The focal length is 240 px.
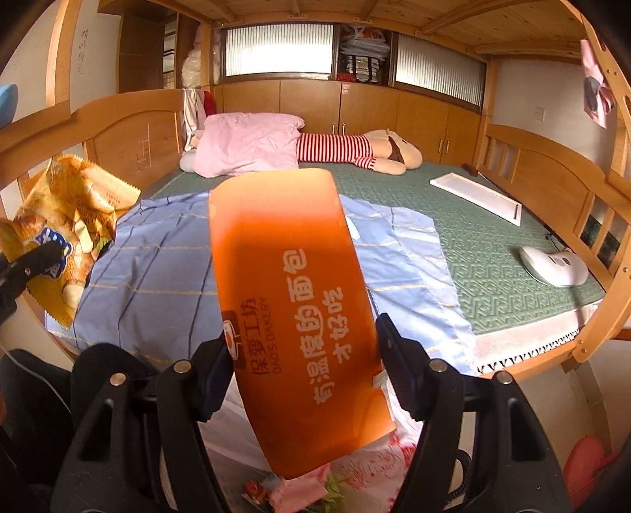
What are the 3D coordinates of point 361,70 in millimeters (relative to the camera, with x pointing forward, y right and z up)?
(1289, 338, 1289)

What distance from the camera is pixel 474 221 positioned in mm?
766

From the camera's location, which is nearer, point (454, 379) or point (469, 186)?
point (454, 379)

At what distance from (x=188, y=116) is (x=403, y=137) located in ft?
4.426

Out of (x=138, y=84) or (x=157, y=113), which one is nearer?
(x=157, y=113)

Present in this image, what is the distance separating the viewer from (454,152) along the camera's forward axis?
4.732 feet

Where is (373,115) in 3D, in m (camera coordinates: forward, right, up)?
(1.349, 0.394, 0.918)

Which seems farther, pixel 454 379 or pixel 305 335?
pixel 305 335

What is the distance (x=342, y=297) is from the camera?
105 mm

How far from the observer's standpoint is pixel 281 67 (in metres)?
1.229

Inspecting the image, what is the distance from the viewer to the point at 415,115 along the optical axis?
132.2 centimetres

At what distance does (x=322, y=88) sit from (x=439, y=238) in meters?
1.216

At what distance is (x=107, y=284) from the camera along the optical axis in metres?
0.423

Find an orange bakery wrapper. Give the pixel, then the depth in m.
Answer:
[292,308], 0.098 m

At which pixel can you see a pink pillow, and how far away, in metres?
(249, 142), 1.013 metres

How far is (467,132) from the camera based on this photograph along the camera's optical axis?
1337 millimetres

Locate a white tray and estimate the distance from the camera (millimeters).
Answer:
[477,197], 986 millimeters

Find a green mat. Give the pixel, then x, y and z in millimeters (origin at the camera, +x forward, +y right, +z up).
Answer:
(493, 253), at (603, 564, 11)

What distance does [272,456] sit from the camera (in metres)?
0.079

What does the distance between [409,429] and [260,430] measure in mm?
183

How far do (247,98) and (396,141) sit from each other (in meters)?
0.977
